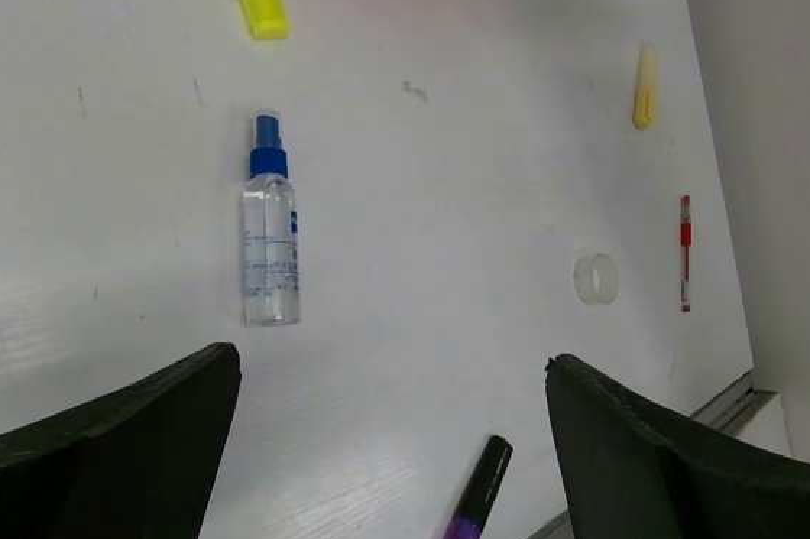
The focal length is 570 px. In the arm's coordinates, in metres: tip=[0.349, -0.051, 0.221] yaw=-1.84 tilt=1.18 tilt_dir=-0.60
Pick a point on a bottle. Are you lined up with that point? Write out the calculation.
Bottle: at (272, 268)
Spot straight below the gripper: (164, 378)
Offset right in the image: about 0.047 m
Offset up in the image: about 0.065 m
Image right, in the arm's axes = (cos(yaw), sin(yaw)) = (cos(-1.84), sin(-1.84)) = (-0.266, -0.964)
Image up, in the arm's axes = (-sin(yaw), cos(yaw)) = (0.964, -0.266)
Move = offset right * image right + offset up * image up = 0.047 * (-0.266, -0.964) + 0.065 * (0.964, -0.266) = (0.050, -0.063) m
Goal = tip + move = (0.349, -0.051) + (0.050, -0.063) = (0.399, -0.114) m
Distance to move = sqrt(0.050^2 + (-0.063)^2) = 0.080 m
Lined up (within 0.02 m)? 0.080 >= 0.02, so no
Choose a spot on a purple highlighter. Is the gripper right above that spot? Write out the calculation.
Purple highlighter: at (472, 513)
Spot straight below the gripper: (164, 378)
Offset right in the image: about 0.226 m
Offset up in the image: about -0.094 m
Image right, in the arm's axes = (cos(yaw), sin(yaw)) = (cos(-1.84), sin(-1.84)) = (-0.266, -0.964)
Image up, in the arm's axes = (-sin(yaw), cos(yaw)) = (0.964, -0.266)
Move = offset right * image right + offset up * image up = 0.226 * (-0.266, -0.964) + (-0.094) * (0.964, -0.266) = (-0.151, -0.193) m
Goal = tip + move = (0.349, -0.051) + (-0.151, -0.193) = (0.198, -0.244) m
Distance to move = sqrt((-0.151)^2 + (-0.193)^2) = 0.245 m
Lined up (within 0.02 m)? 0.245 >= 0.02, so no
